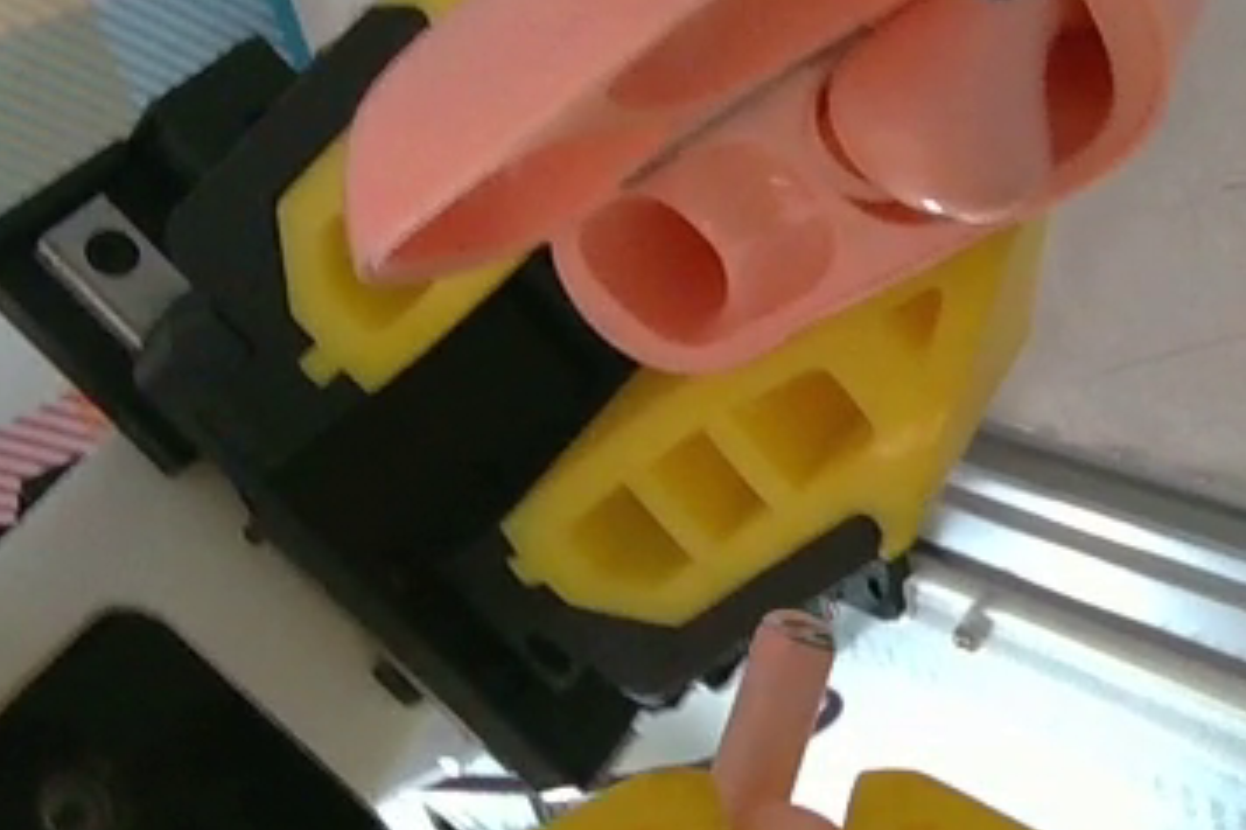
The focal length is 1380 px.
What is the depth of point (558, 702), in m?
0.158
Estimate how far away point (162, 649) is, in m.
0.131
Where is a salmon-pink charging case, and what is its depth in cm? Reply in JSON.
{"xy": [813, 43], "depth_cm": 9.8}
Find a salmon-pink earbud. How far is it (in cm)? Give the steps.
Pixel: (974, 89)
Edge pixels: (859, 178), (1086, 26)
Span in pixels = sqrt((1086 - 859)^2 + (178 - 26)^2) = 273 px
True span: about 1.9 cm
Distance from the camera = focal length * true span / span in pixels = 1380 * 1.9 / 273 = 9.6 cm
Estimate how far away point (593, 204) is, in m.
0.117
